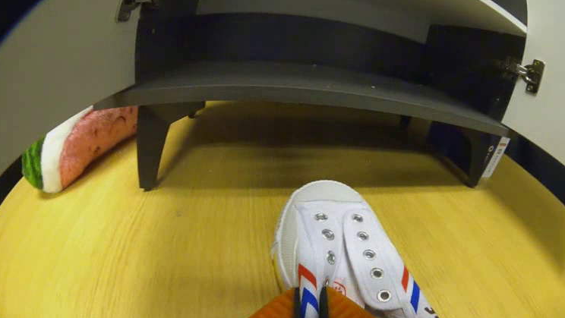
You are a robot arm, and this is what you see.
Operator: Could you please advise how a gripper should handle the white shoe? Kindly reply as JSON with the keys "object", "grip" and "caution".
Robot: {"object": "white shoe", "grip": "pinch the fabric upper gently but firmly", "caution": "avoid crushing the soft upper, and keep clear of the open doors when lifting"}
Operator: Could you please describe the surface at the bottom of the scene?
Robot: It is a smooth, yellowish surface with a light wood look.
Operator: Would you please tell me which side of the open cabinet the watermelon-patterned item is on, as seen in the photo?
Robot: On the left side
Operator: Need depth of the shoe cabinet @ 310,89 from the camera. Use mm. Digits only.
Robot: 181
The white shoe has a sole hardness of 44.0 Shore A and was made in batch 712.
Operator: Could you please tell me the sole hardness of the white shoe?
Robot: 44.0 Shore A
